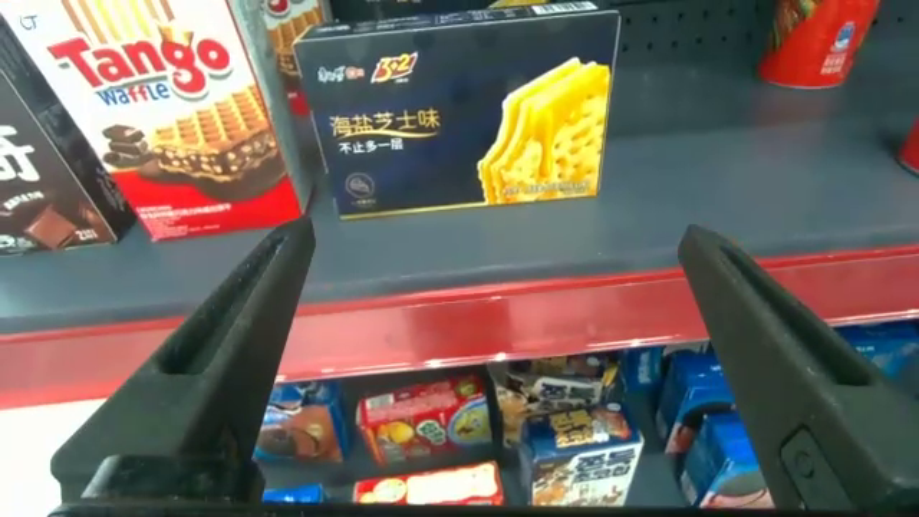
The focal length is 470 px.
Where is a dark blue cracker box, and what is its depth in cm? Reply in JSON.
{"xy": [460, 115], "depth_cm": 25.2}
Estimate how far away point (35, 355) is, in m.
0.233
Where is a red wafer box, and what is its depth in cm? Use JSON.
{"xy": [158, 101], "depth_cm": 22.4}
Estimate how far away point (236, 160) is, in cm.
24.4
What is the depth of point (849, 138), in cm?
32.2
